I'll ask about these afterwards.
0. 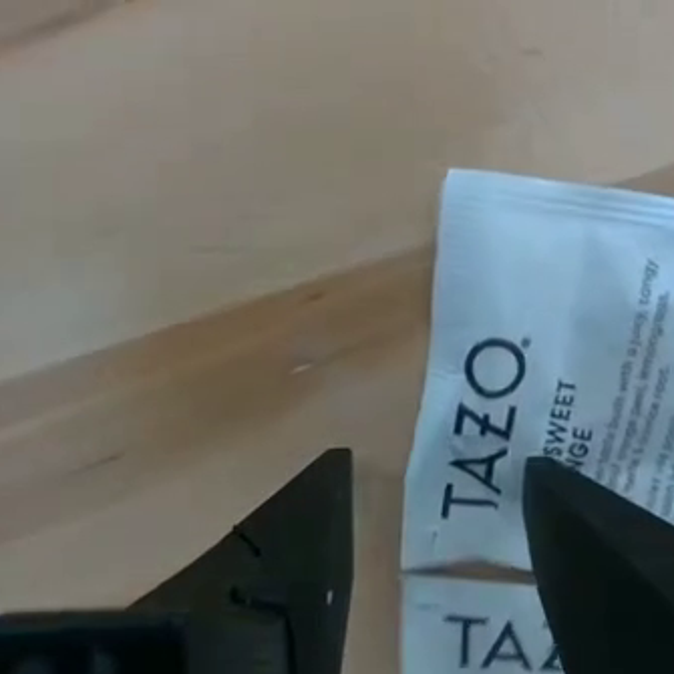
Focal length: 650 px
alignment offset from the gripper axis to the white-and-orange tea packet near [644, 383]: 32 mm right, 16 mm up.
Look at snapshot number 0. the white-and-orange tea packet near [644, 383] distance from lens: 107 mm.
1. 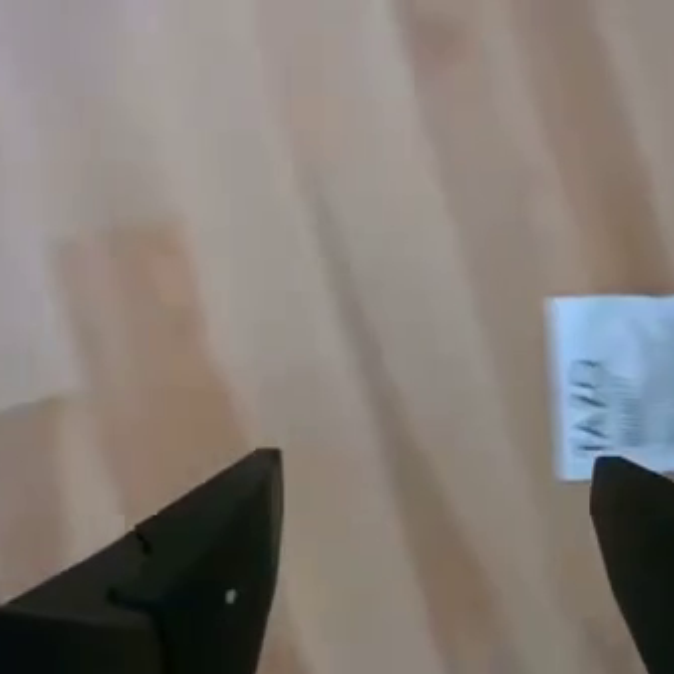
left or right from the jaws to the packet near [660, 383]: Right.
